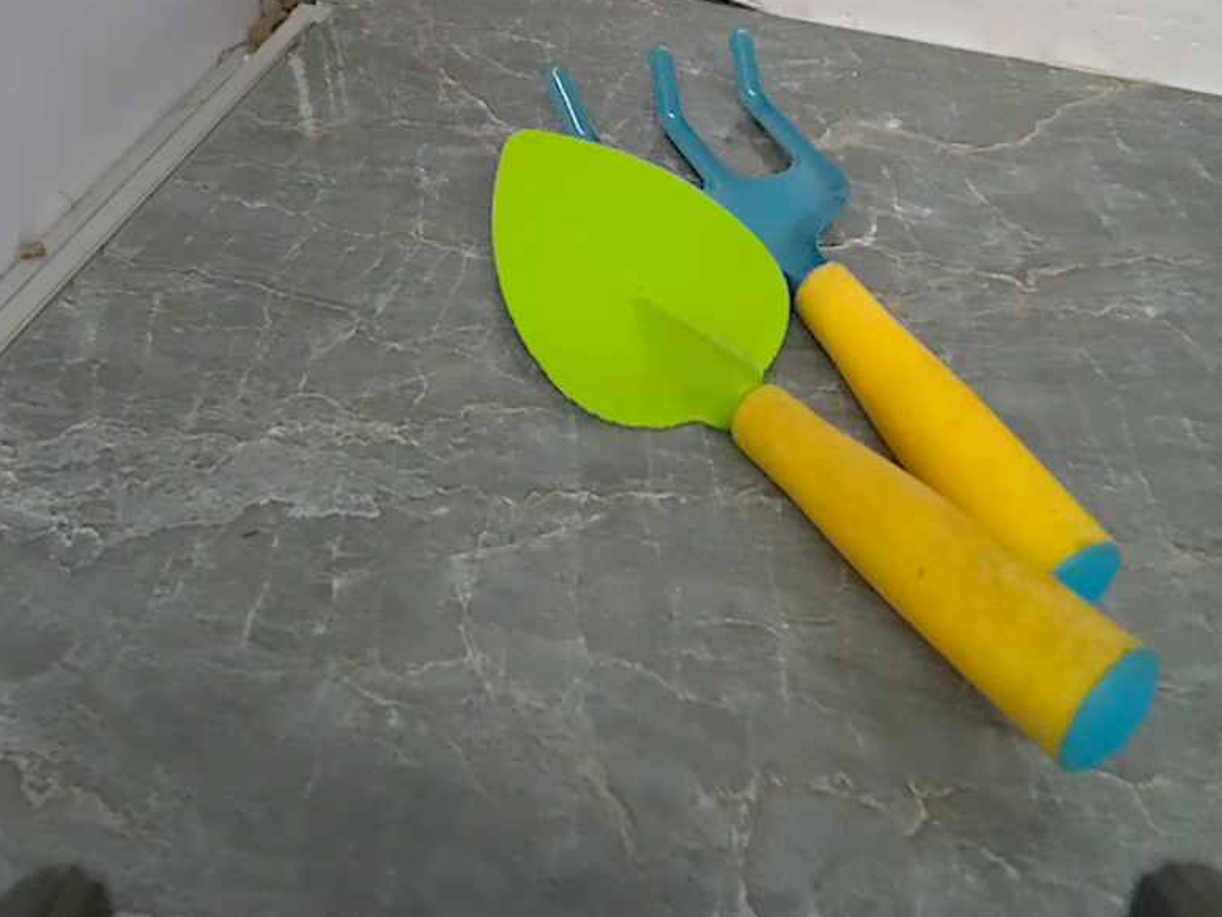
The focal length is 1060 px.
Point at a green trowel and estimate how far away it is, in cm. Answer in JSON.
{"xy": [632, 287], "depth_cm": 29.2}
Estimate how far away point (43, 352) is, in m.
0.275
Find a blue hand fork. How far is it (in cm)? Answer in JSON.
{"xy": [781, 215], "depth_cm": 31.6}
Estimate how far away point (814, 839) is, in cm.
19.7
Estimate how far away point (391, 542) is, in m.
0.238
